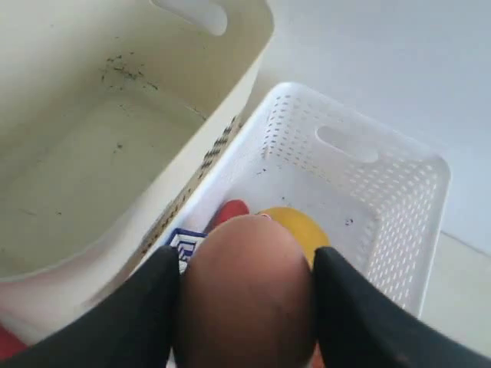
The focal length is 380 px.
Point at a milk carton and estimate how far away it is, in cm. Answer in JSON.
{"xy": [185, 242], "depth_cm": 20.4}
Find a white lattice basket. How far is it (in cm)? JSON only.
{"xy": [387, 192], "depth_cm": 32.1}
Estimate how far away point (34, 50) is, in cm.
29.3
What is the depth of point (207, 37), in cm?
31.4
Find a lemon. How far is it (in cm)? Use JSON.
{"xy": [298, 224], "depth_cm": 26.6}
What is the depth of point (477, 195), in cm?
30.3
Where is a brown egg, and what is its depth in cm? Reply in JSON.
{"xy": [245, 280], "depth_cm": 9.4}
